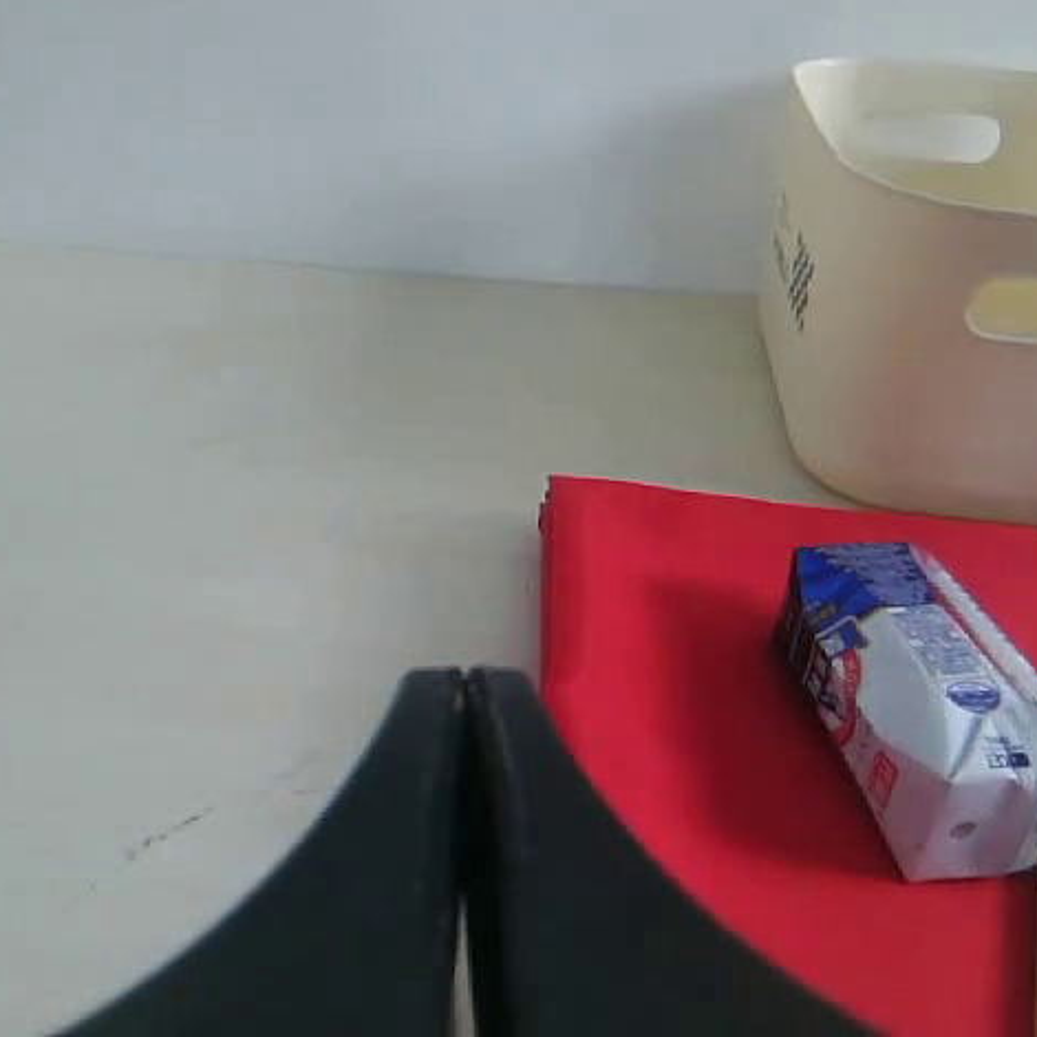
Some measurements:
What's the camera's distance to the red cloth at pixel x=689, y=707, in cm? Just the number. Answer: 36.8
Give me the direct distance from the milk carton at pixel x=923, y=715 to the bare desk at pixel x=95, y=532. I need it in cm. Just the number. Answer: 31.9
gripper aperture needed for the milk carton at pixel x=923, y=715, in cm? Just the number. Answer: 6.1
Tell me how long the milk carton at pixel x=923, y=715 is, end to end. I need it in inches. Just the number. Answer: 4.3
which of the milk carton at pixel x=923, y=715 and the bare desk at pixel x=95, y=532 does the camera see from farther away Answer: bare desk
